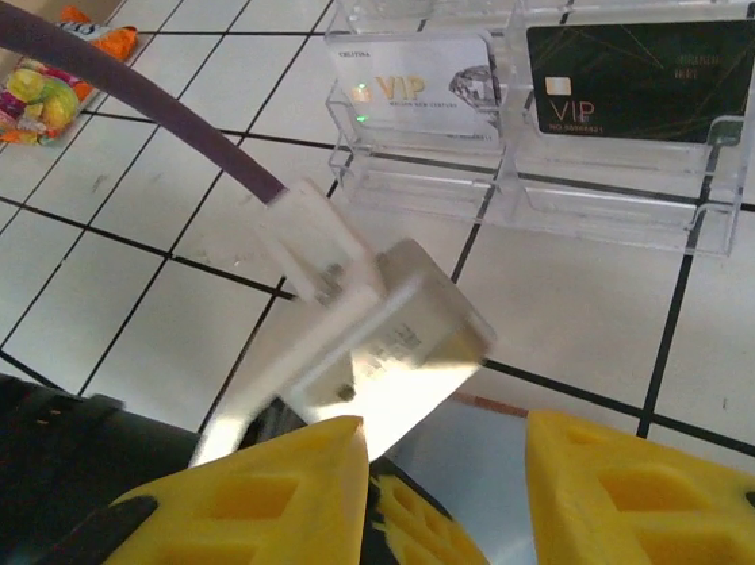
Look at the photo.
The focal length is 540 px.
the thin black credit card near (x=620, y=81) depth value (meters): 0.22
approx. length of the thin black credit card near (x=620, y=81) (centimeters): 8
